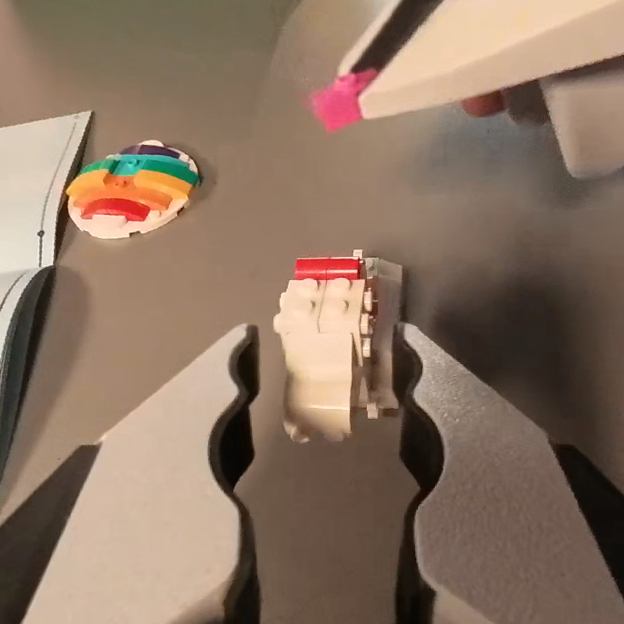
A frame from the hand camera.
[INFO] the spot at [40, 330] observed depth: 237 millimetres.
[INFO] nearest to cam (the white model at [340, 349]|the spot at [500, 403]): The spot at [500, 403].
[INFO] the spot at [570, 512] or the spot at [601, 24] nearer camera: The spot at [570, 512].
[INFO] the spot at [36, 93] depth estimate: 370 millimetres.
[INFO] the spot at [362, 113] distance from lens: 133 millimetres.
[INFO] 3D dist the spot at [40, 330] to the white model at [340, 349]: 158 millimetres.
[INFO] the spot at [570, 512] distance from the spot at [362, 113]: 95 millimetres.
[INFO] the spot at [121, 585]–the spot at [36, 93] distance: 371 millimetres.
